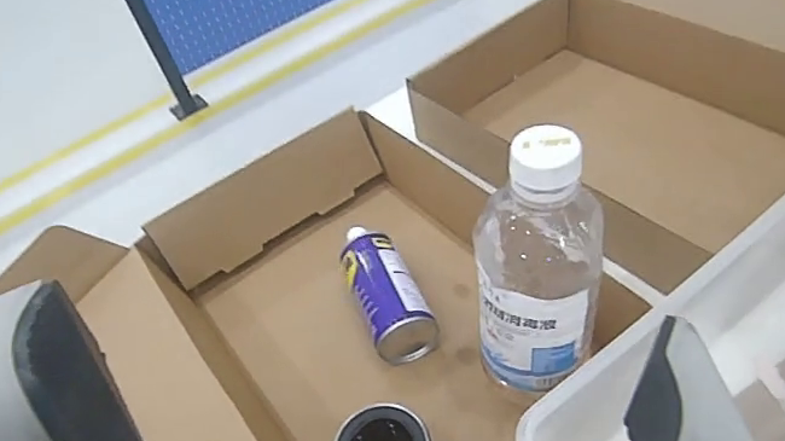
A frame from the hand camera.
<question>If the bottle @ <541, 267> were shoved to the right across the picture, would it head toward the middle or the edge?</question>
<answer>the edge</answer>
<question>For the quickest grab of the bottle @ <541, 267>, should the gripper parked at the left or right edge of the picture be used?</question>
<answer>right</answer>
